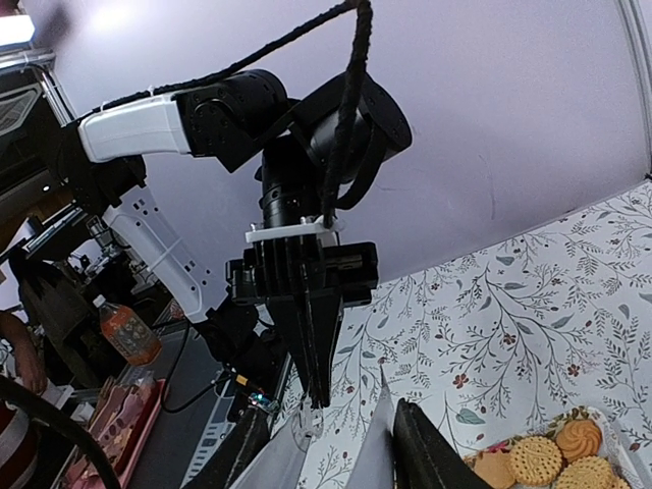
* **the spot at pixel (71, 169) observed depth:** 13.3 inches
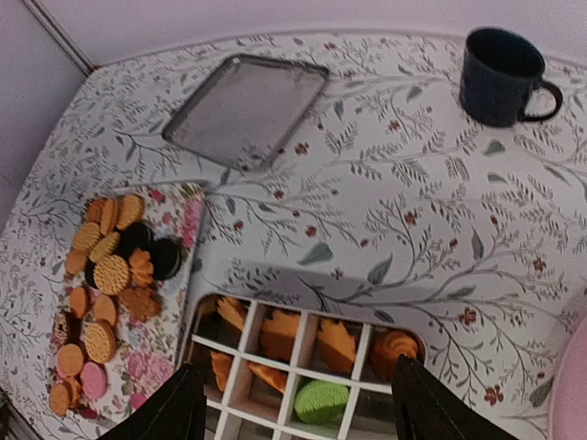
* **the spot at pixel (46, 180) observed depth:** 18.4 inches
